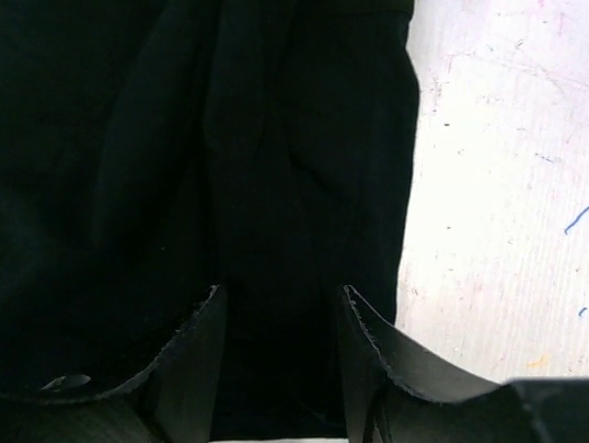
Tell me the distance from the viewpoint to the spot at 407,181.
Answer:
roughly 181 millimetres
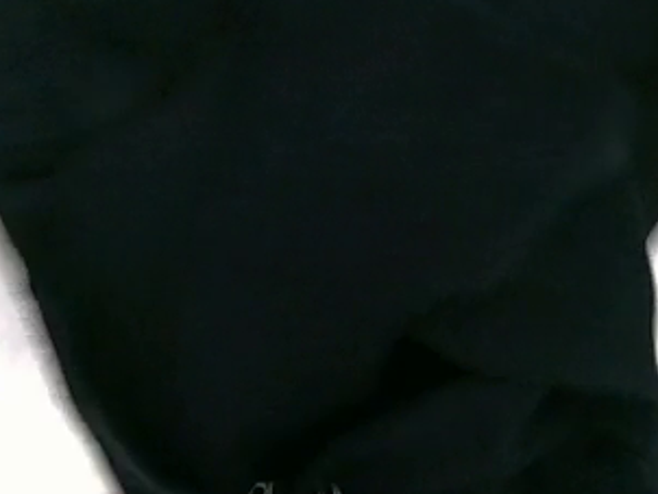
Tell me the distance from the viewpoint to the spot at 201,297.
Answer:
roughly 165 millimetres
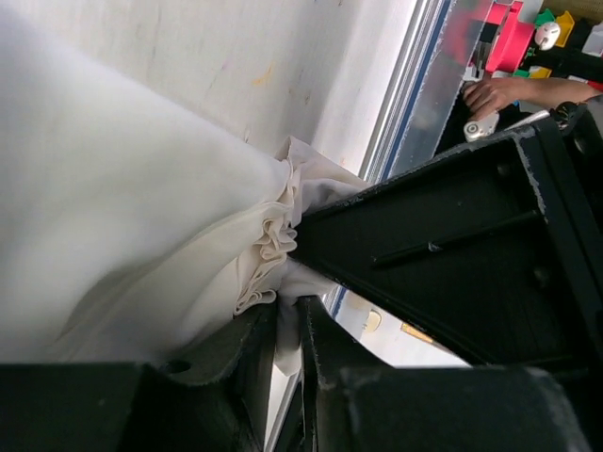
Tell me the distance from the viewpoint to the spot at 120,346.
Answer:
roughly 77 millimetres
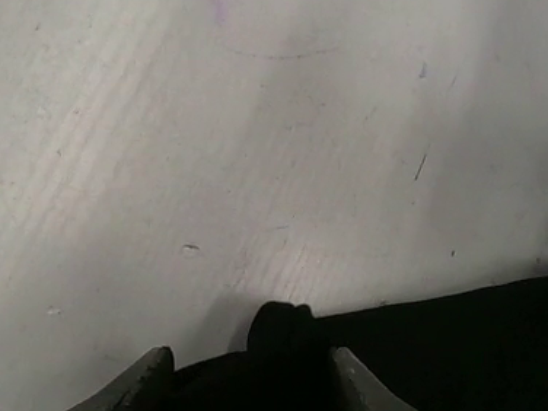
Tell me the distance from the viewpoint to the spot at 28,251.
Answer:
roughly 154 millimetres
